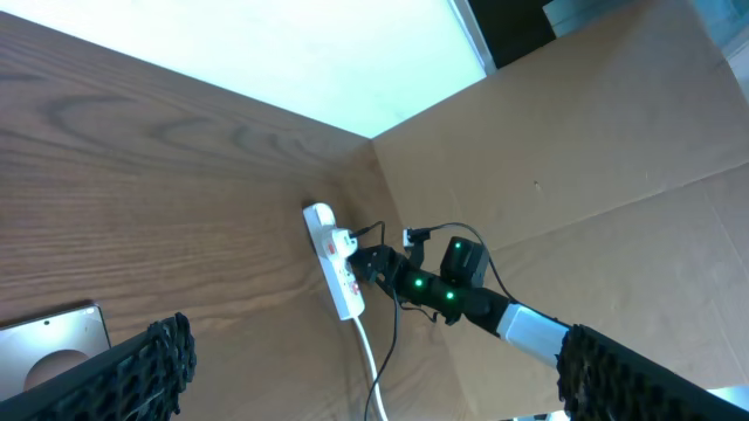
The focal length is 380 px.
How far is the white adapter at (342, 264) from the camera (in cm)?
66.1
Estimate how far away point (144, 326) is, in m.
0.361
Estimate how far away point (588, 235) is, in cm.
84.3
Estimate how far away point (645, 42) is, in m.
0.787
